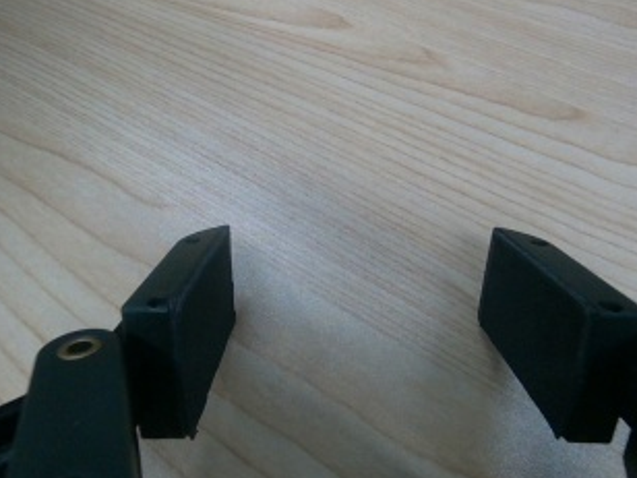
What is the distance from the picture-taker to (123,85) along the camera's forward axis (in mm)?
148

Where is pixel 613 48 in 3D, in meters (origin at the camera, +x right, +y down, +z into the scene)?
(0.103, -0.066, 0.157)

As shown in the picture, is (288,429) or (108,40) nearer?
(288,429)

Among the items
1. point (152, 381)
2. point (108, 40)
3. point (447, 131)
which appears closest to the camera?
point (152, 381)

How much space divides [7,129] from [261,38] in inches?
3.46

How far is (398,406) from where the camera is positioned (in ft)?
0.324

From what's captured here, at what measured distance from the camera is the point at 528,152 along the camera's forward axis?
0.134 meters

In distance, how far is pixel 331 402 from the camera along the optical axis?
99mm

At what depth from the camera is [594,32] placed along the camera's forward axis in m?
0.162

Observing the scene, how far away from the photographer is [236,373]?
0.335 feet

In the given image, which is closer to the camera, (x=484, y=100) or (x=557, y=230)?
(x=557, y=230)

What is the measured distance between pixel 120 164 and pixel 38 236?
30mm

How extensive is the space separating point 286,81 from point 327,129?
0.025 metres

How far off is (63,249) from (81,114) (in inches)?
1.92

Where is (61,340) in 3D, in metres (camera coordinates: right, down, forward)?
(-0.037, 0.015, 0.064)

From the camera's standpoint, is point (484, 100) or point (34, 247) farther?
point (484, 100)

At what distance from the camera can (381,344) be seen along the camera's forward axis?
10.6 cm

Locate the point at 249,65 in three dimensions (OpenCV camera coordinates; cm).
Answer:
(-2.4, -5.9, 15.3)

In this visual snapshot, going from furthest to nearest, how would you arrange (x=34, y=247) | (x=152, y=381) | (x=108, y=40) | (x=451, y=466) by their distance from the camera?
(x=108, y=40)
(x=34, y=247)
(x=451, y=466)
(x=152, y=381)

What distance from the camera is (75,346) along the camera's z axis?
0.064 m

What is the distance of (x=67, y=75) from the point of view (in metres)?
0.150

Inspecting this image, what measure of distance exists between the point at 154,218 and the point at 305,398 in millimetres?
63

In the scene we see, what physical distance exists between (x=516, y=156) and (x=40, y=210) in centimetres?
13.7
